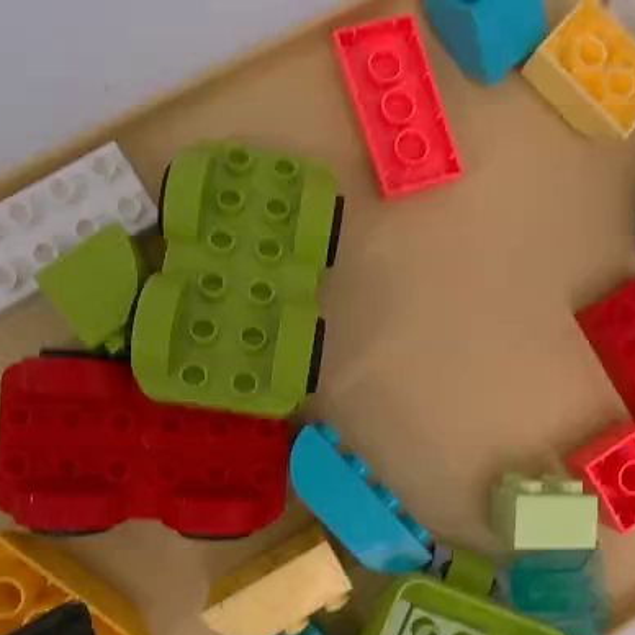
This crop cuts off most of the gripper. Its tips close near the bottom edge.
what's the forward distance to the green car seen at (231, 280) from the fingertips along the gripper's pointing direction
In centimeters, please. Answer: 13.9
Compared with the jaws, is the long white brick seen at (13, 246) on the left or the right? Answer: left
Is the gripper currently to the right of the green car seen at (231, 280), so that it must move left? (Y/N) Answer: Y.
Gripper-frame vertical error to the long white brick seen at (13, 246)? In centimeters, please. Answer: up 2.3
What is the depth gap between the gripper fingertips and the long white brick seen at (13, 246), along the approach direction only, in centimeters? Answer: 15.1
